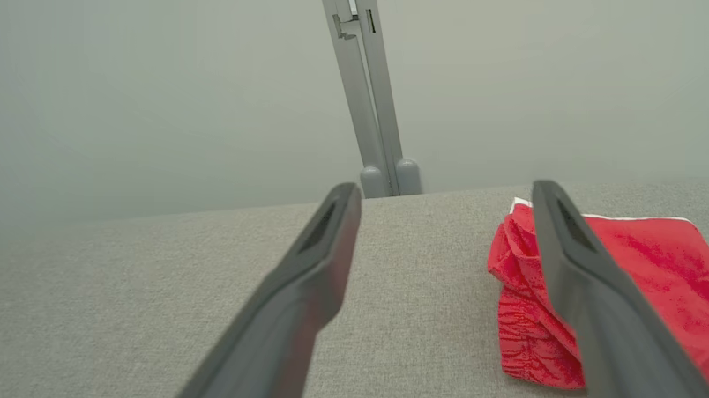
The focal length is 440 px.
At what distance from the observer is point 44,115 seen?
716 millimetres

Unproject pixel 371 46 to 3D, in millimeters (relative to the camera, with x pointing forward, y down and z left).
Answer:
(603, -218, -24)

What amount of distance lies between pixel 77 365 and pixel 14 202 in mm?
633

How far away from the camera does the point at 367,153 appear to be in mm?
703

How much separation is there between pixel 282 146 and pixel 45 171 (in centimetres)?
39.3

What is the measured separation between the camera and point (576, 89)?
588 mm

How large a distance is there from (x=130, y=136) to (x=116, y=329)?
452 mm

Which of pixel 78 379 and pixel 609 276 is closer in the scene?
pixel 609 276

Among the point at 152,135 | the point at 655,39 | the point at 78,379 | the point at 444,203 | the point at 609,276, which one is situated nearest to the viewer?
the point at 609,276

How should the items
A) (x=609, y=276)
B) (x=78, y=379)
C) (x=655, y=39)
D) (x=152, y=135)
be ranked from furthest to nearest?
(x=152, y=135)
(x=655, y=39)
(x=78, y=379)
(x=609, y=276)

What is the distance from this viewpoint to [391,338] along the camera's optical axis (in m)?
0.29

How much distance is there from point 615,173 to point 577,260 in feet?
2.33

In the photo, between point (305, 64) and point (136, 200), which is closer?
point (305, 64)

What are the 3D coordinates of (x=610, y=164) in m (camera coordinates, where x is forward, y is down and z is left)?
(0.653, -0.055, -0.422)

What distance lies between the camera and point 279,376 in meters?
0.07

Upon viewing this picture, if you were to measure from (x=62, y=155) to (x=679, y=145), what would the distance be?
38.93 inches

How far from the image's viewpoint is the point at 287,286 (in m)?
0.08

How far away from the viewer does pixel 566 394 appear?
0.779 ft

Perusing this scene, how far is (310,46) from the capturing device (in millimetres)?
608

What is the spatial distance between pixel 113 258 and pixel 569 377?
39.5 centimetres

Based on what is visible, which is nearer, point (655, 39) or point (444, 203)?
point (444, 203)

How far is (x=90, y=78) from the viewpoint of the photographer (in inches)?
26.47

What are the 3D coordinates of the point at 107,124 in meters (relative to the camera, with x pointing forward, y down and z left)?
(0.713, -0.116, 0.372)
